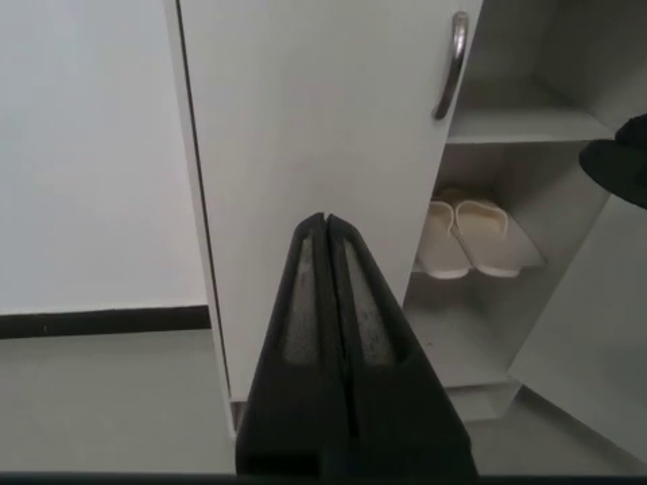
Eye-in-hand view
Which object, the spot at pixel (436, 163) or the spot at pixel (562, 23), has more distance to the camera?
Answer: Probably the spot at pixel (562, 23).
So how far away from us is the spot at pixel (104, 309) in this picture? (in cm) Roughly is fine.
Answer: About 85 centimetres.
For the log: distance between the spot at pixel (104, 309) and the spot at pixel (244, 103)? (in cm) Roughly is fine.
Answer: Roughly 67 centimetres.
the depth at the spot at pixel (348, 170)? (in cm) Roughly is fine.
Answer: 42 centimetres.
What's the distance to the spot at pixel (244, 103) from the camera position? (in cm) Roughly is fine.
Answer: I'd say 36 centimetres.
